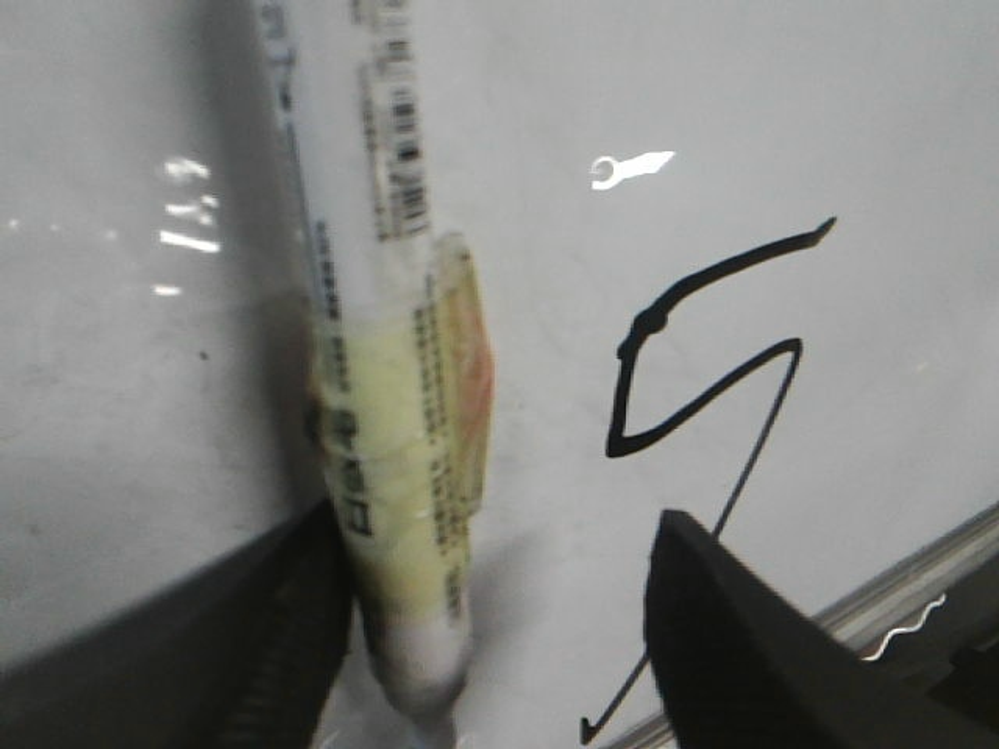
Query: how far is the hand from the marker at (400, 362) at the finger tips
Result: around 45 mm
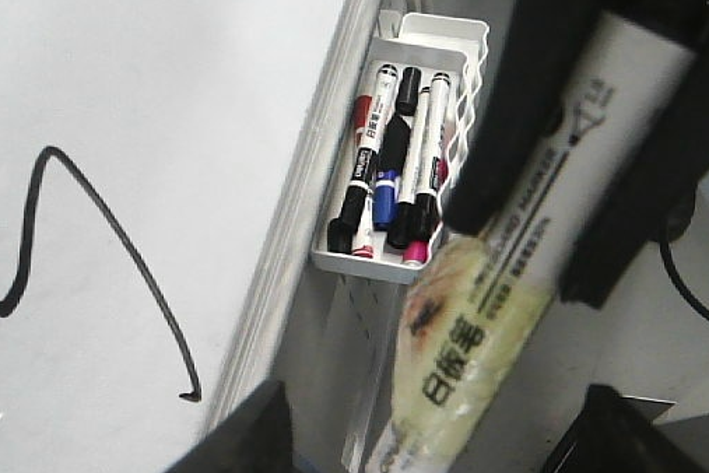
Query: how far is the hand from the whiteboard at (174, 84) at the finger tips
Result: around 220 mm
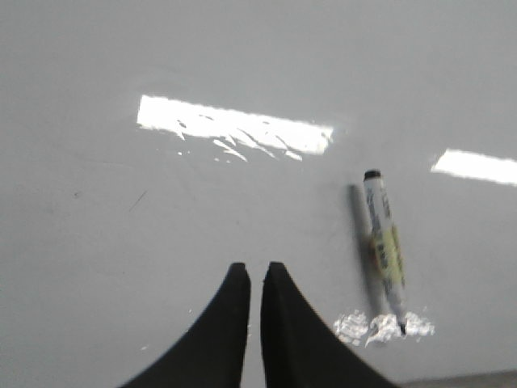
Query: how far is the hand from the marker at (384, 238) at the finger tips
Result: around 217 mm
